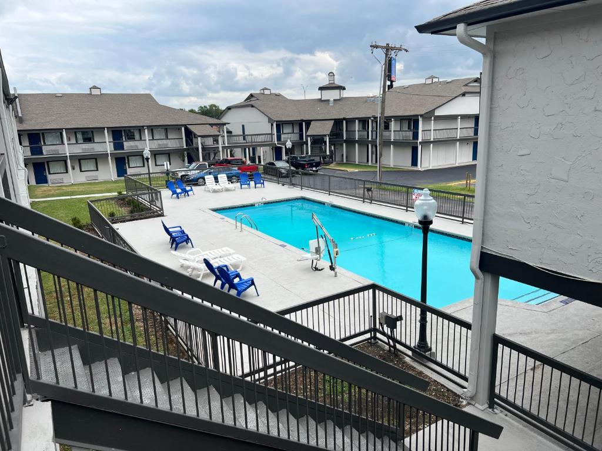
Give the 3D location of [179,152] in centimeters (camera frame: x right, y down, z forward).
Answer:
(-1266, -760, 4619)

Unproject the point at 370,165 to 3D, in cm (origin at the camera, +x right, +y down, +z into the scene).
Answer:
(738, -637, 4753)

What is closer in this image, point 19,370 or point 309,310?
point 19,370

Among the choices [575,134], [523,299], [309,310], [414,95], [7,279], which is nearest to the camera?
[7,279]

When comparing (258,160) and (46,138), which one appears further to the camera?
(258,160)

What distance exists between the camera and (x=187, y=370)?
4.46 m

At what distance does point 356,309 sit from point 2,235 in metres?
9.79

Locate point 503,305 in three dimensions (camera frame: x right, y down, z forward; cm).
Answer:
(524, 208, 1151)

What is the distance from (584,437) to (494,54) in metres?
5.85

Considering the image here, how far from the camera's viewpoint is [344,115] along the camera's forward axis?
51312mm

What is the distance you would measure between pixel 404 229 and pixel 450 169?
24939mm

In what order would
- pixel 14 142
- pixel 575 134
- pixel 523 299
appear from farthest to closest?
pixel 14 142
pixel 523 299
pixel 575 134

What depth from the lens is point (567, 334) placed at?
32.2ft

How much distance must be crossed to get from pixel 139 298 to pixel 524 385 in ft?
23.0

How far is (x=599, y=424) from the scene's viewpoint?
6.92 m

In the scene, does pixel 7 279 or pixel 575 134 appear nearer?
pixel 7 279

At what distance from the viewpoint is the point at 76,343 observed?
3.90 meters

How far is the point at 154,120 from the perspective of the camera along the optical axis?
4409 centimetres

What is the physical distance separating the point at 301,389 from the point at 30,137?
1604 inches

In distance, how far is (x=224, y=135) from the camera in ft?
154

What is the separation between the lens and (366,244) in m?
19.4

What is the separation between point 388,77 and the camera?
97.5 ft

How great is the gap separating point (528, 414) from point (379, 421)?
2610 mm
